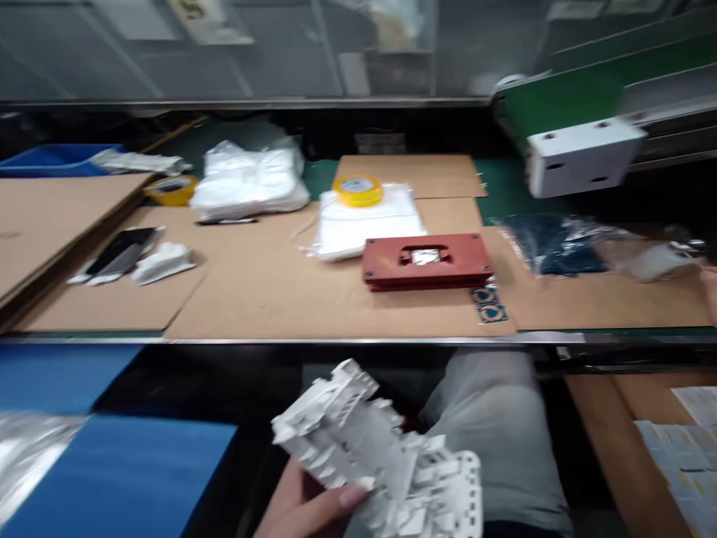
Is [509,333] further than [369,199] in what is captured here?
No

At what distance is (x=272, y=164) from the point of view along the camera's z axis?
0.654m

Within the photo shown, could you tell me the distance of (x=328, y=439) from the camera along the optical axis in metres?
0.199

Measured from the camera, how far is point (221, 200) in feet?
1.989

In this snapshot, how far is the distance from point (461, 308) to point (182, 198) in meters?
0.773

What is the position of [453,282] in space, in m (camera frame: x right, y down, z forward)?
(0.152, 0.028, 0.362)

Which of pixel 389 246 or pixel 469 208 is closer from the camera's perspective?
pixel 389 246

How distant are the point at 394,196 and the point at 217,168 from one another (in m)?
0.468

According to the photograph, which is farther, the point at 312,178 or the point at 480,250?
the point at 312,178

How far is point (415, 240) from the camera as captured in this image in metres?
0.408

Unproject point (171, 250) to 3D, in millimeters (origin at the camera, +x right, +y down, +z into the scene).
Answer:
(-352, -48, 576)

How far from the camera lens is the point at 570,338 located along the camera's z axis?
0.974 ft

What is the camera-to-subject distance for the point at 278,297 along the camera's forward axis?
0.464 m

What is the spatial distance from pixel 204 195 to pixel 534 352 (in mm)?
1221

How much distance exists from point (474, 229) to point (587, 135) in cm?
26.9

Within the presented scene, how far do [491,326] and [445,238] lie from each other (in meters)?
0.207

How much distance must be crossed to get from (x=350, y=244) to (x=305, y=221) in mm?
145

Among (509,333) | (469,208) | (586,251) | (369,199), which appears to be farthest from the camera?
(369,199)

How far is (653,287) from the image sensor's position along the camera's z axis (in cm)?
30.1

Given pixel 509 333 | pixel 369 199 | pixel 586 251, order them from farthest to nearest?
pixel 369 199 → pixel 586 251 → pixel 509 333

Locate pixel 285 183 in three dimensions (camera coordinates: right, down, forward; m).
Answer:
(-0.157, -0.257, 0.599)

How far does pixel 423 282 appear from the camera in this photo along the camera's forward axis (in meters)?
0.374

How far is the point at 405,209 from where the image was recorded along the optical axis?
0.551 meters
